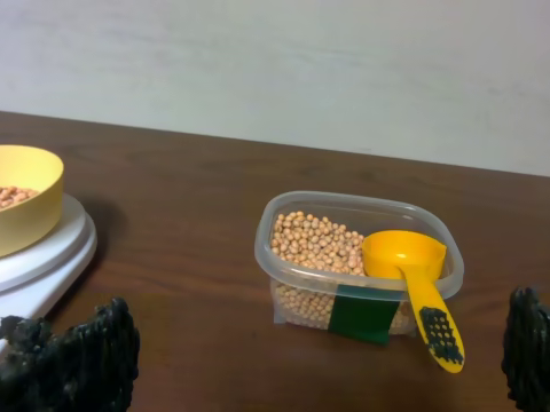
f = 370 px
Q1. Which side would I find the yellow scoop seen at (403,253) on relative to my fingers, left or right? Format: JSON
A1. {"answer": "right"}

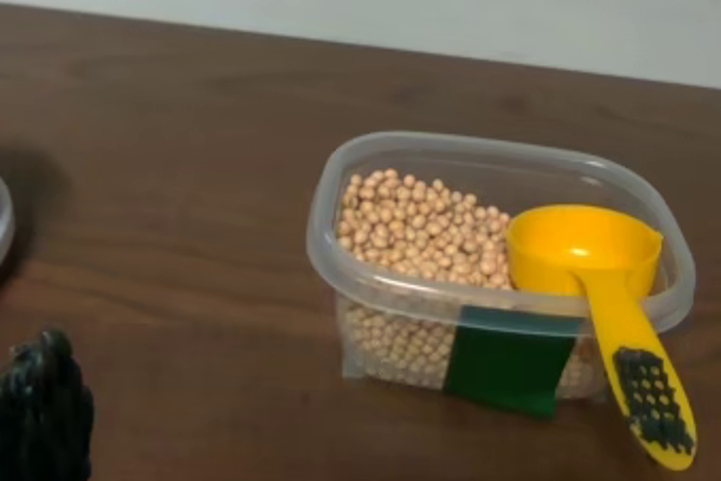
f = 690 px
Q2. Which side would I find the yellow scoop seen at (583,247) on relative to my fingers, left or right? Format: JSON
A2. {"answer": "right"}

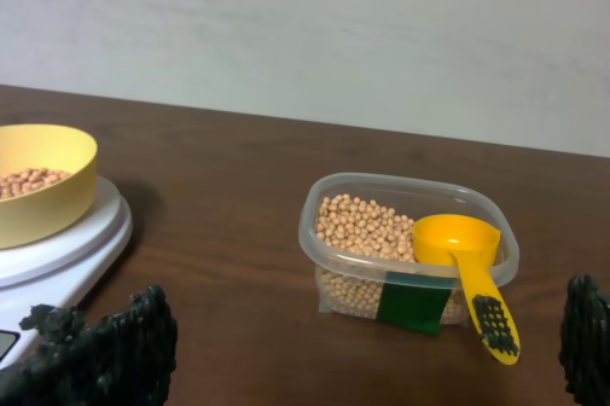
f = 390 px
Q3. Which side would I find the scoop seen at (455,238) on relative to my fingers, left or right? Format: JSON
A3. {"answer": "right"}

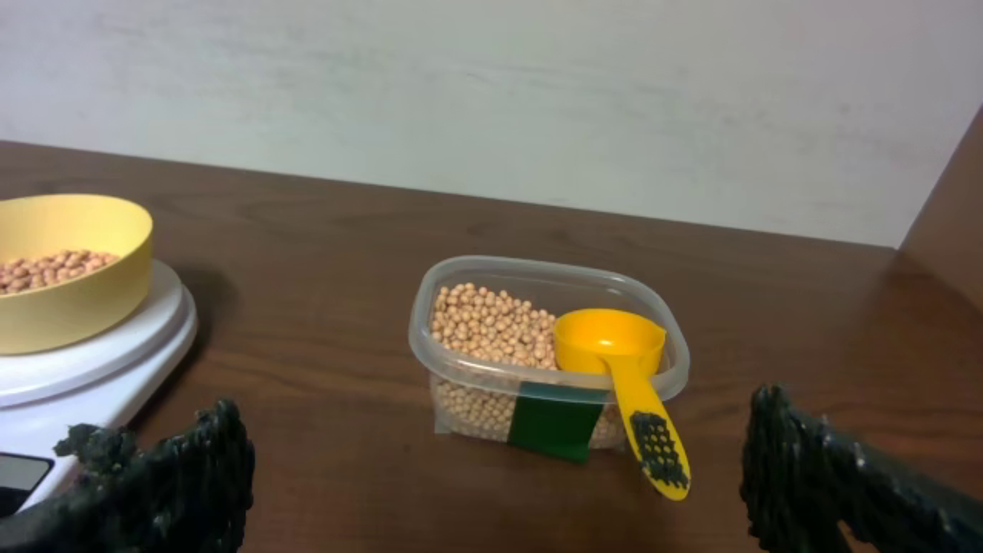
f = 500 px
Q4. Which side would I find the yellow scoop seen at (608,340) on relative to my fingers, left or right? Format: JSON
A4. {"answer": "right"}

